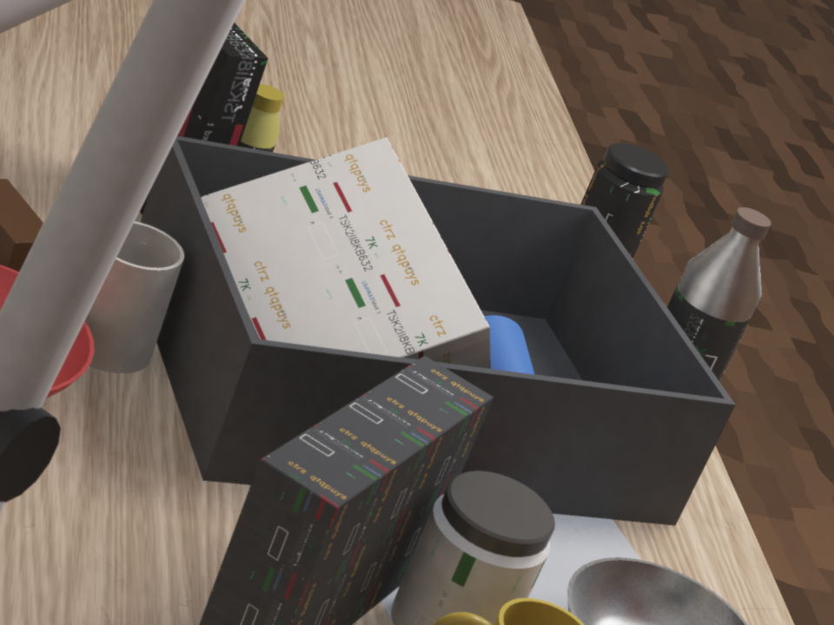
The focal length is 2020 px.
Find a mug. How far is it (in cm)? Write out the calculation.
Pixel: (134, 300)
Edges: (107, 371), (155, 228)
Size in pixels = √((155 − 107)² + (371 − 228)²) = 151 px
Actual size ≈ 11.5 cm
Distance from the camera = focal length × actual size / size in pixels = 2020 × 11.5 / 151 = 153.8 cm
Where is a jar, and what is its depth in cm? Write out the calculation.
Pixel: (475, 550)
Edges: (456, 612), (512, 479)
Size in pixels = √((512 − 456)² + (612 − 479)²) = 144 px
Actual size ≈ 9.9 cm
Distance from the camera = focal length × actual size / size in pixels = 2020 × 9.9 / 144 = 138.9 cm
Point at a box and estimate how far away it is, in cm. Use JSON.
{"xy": [347, 260], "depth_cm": 153.0}
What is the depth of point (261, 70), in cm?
166.6
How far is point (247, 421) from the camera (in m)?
1.430
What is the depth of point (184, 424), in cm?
150.0
